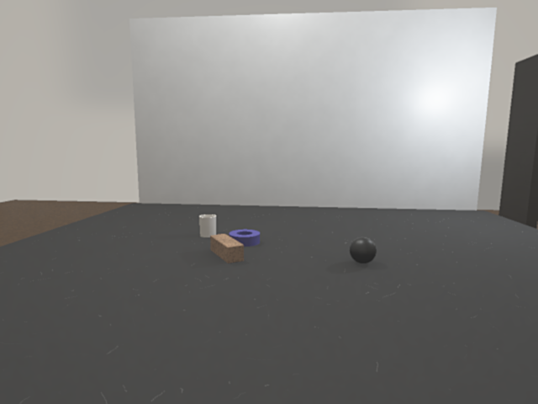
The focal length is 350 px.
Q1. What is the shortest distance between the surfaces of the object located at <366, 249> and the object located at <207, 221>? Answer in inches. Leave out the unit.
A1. 11.6

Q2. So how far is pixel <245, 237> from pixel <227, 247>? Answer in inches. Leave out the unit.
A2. 4.0

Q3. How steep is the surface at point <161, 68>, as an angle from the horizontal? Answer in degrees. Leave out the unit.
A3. 90

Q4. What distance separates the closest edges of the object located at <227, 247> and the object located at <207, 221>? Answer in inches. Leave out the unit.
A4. 3.5

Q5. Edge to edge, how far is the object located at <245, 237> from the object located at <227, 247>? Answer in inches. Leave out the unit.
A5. 0.9

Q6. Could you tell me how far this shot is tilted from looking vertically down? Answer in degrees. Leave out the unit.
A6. 81

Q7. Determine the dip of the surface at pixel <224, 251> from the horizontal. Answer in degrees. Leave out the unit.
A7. 89

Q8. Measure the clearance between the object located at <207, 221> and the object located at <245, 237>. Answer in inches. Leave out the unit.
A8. 2.0

